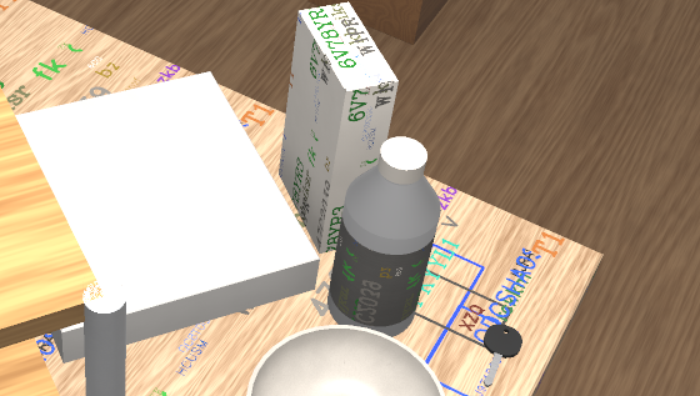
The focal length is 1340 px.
Operator: Can you tell how far the box located at x=170, y=206 is from the camera?
Robot: 95.7cm
Operator: What's the camera depth reading for the point at x=148, y=76?
Robot: 110.0cm
Operator: Q: distance between the key located at x=500, y=346 and the box located at x=170, y=206?
Robot: 25.3cm
Operator: If I'm looking through this camera, how far away is the key located at x=500, y=346?
Robot: 95.0cm
Operator: how about the point at x=391, y=307, is it farther than 40cm from the camera
Robot: yes
